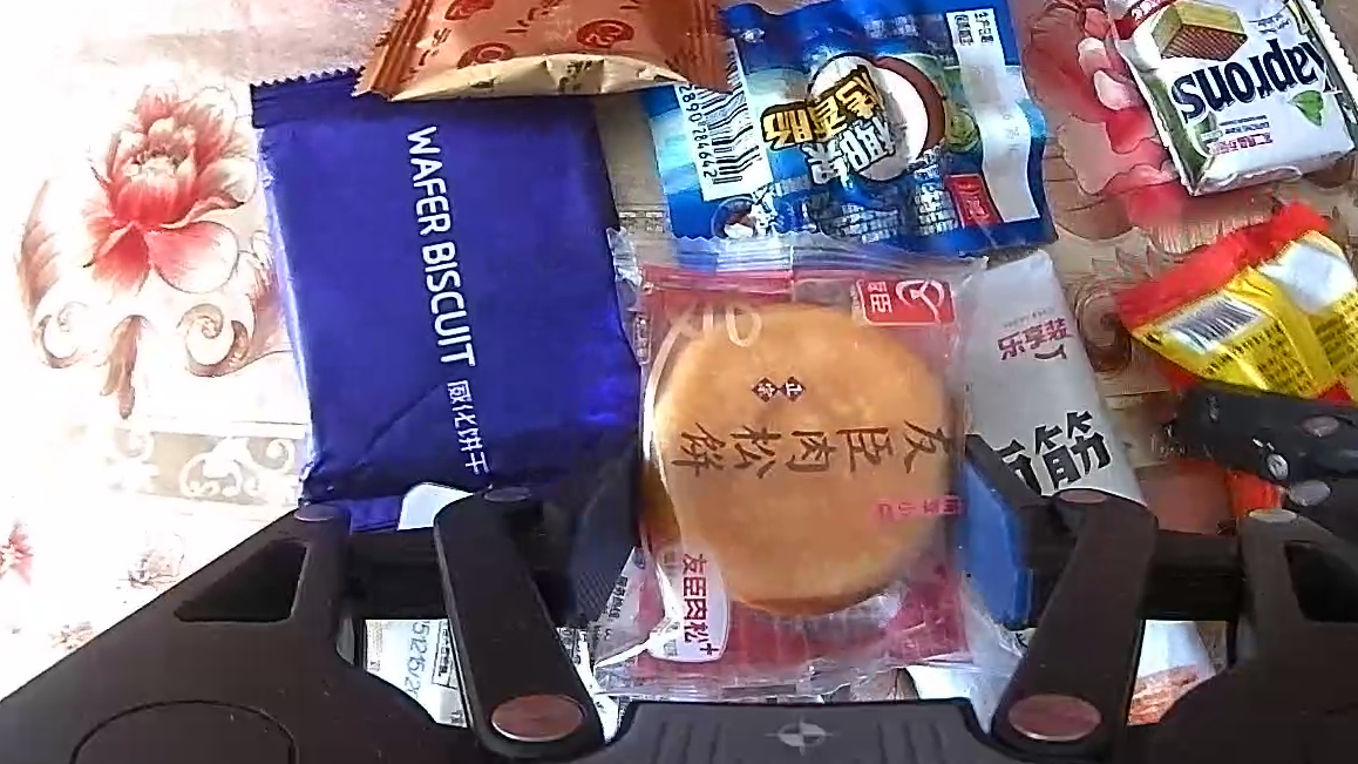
Say how far the round pale cake at x=800, y=437 is from the brown packet at x=540, y=28. (in centimeters) 10.5
What width must the gripper clear to close on the round pale cake? (in centimeters) 4.7
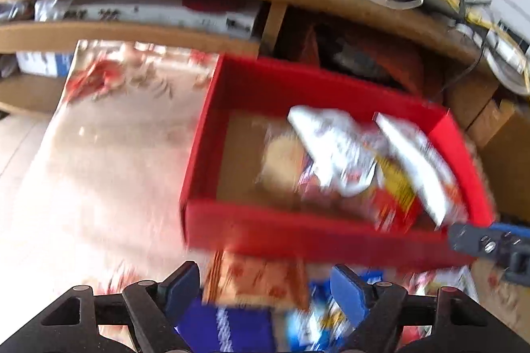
Say how far the brown packet at x=237, y=279 is from the red box at x=266, y=87. (in centimeters) 20.1
